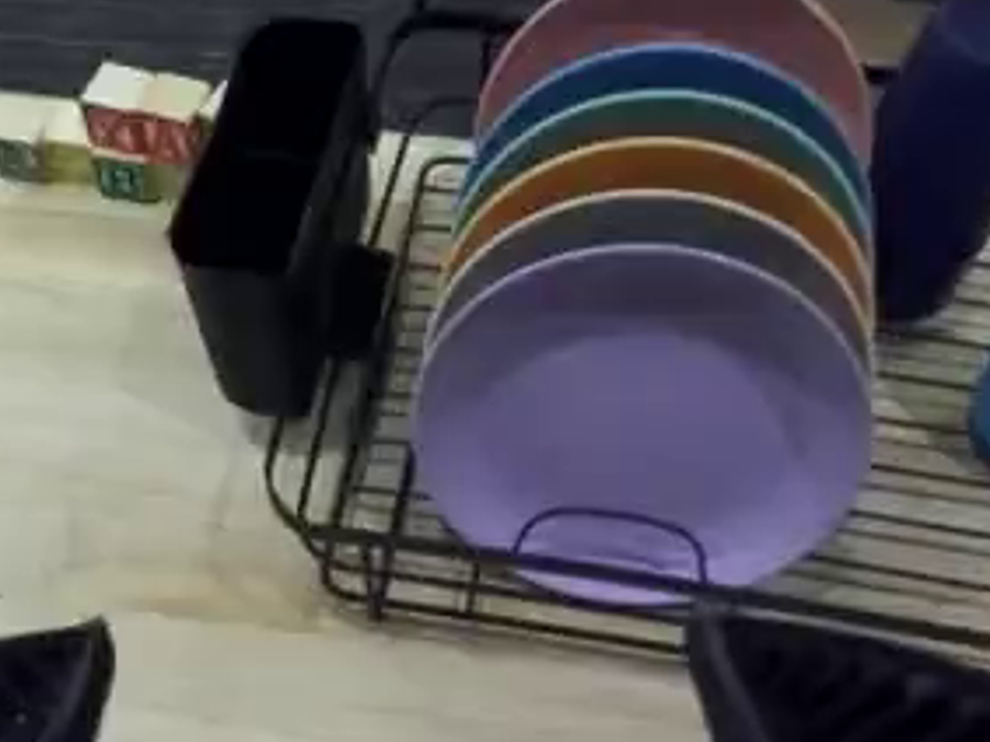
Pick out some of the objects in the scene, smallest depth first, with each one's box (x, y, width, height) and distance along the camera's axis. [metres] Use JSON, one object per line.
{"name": "orange plate", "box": [444, 136, 431, 186], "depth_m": 0.461}
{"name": "light blue bowl", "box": [472, 42, 396, 147], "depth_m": 0.491}
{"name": "purple plate", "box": [413, 245, 458, 339], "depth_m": 0.501}
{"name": "black utensil holder", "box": [168, 18, 206, 398], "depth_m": 0.572}
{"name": "wooden letter block", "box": [143, 74, 67, 94], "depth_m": 0.641}
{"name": "wooden letter block", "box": [80, 63, 70, 95], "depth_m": 0.641}
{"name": "wooden letter block", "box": [38, 98, 60, 88], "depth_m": 0.670}
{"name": "wooden letter block", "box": [94, 147, 63, 56], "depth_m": 0.676}

